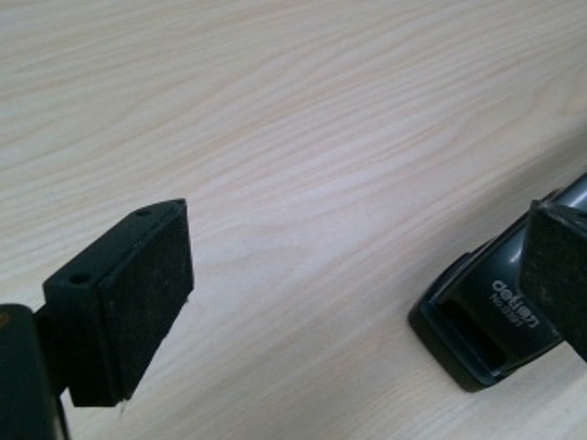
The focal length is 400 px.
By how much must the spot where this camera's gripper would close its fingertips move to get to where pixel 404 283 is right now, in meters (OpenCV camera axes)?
(0.035, 0.025, 0.082)

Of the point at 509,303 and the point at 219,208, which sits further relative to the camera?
the point at 219,208

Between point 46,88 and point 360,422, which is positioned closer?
point 360,422

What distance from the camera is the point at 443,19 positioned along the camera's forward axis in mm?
294

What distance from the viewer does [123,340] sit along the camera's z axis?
74mm

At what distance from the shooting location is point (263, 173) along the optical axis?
220mm

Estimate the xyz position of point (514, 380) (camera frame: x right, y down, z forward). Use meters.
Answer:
(0.101, 0.073, 0.172)

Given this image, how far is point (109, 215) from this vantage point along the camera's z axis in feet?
0.67

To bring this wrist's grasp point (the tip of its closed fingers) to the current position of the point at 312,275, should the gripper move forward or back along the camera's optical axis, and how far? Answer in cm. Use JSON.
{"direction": "forward", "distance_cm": 8.2}

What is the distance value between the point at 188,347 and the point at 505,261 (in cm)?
13.7

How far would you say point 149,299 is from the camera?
3.28 inches

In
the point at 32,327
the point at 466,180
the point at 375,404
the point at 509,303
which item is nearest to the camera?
the point at 32,327

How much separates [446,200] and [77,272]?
0.627 ft

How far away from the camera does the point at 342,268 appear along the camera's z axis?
196 millimetres

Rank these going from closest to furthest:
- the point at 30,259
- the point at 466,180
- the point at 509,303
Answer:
the point at 509,303
the point at 30,259
the point at 466,180

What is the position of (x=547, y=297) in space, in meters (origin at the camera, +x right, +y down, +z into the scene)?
(0.057, 0.018, 0.084)

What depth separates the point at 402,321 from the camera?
18.4 centimetres

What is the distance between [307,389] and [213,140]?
0.464ft

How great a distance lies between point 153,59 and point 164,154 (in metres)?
0.07

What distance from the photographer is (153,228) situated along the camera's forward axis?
0.287ft

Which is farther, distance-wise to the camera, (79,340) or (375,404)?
(375,404)

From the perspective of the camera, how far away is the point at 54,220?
203 mm

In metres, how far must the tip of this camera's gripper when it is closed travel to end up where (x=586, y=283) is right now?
0.05

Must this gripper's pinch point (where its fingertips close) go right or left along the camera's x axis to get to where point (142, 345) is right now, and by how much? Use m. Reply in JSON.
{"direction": "left", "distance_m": 0.050}

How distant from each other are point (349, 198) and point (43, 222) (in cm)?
15.3

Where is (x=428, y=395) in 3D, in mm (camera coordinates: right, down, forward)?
(59, 77, 169)

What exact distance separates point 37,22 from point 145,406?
0.25m
